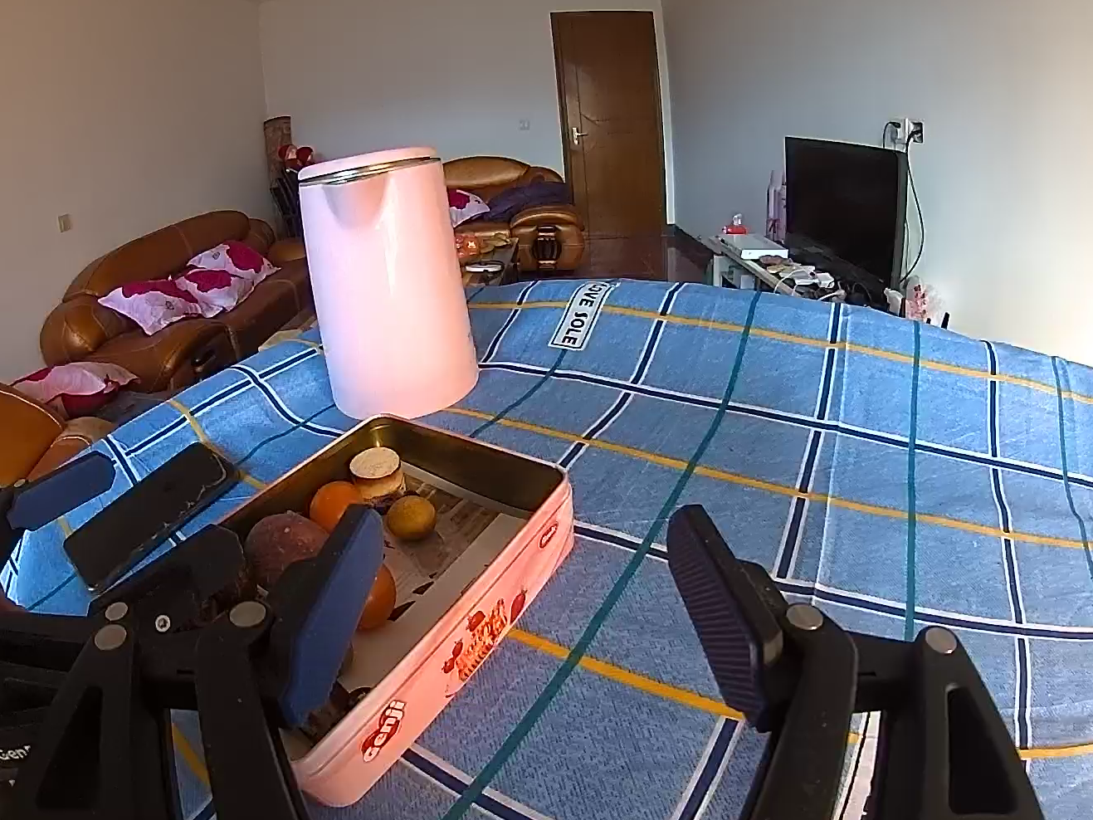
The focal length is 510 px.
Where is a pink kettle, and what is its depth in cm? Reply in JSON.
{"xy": [384, 272], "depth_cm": 37.0}
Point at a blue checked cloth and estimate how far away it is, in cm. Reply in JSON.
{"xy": [910, 475], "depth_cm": 27.2}
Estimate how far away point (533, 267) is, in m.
3.203
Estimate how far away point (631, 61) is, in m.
3.661
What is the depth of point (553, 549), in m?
0.247
